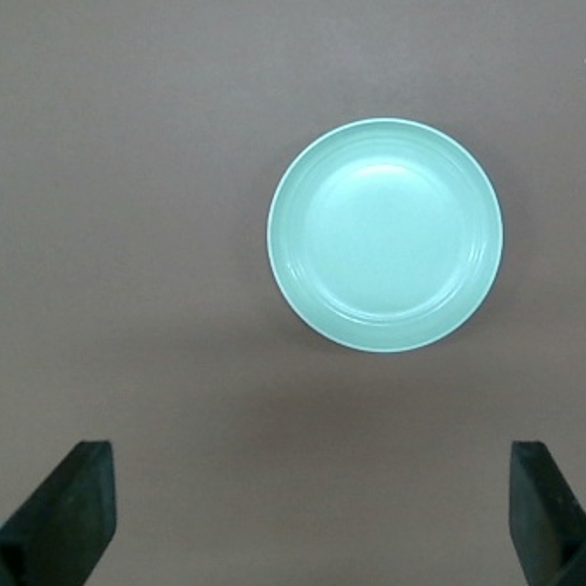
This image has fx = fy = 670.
fingers to the green plate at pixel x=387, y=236 how far
Use millimeters. The green plate is 423 millimetres away.
